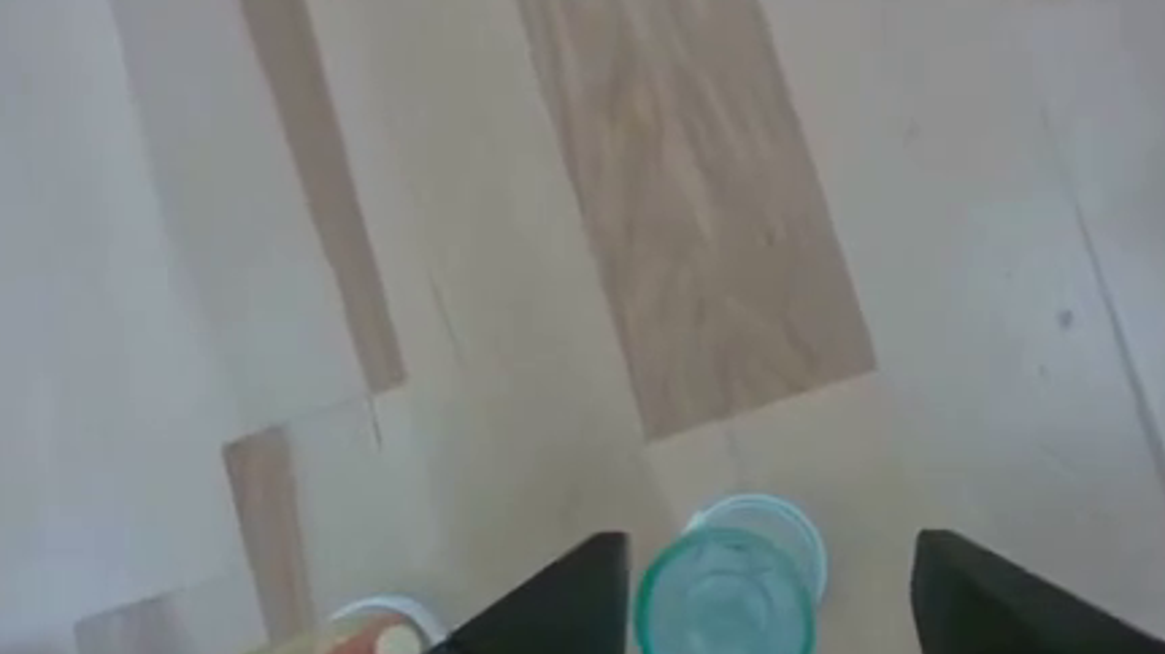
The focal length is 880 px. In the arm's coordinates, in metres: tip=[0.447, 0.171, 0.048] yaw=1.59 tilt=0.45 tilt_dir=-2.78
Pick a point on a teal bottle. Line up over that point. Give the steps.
Teal bottle: pixel (728, 617)
Going straight down, the gripper lands at: (773, 560)
Offset right in the image ≈ -0.005 m
Offset up in the image ≈ -0.007 m
Image right, in the arm's axes = (cos(yaw), sin(yaw)) = (cos(1.59), sin(1.59)) = (-0.019, 1.000)
Image up, in the arm's axes = (-sin(yaw), cos(yaw)) = (-1.000, -0.019)
Move = offset right × image right + offset up × image up = -0.005 × (-0.019, 1.000) + (-0.007) × (-1.000, -0.019) = (0.007, -0.005) m
Target = tip + move = (0.447, 0.171) + (0.007, -0.005) = (0.454, 0.166) m
Length of the move = √(0.007² + (-0.005)²) = 0.009 m
Lined up already (within 0.02 m)? 0.009 < 0.02, so yes
